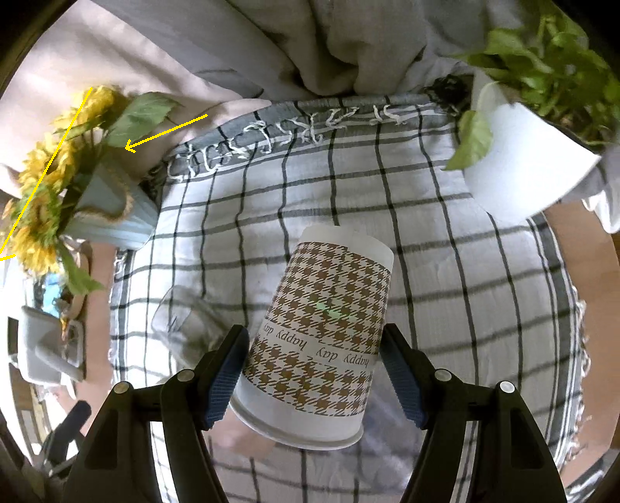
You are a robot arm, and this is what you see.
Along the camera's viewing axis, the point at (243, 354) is ten centimetres out.
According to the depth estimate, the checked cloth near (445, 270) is twenty-one centimetres from the camera.
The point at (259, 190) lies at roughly thirty centimetres from the camera.
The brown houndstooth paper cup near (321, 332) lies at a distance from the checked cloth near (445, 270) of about eighteen centimetres.
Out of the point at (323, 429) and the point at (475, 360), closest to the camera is the point at (323, 429).
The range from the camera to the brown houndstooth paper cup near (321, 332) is nine centimetres.
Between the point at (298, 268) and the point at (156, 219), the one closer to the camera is the point at (298, 268).
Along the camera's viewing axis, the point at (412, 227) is twenty-four centimetres out.
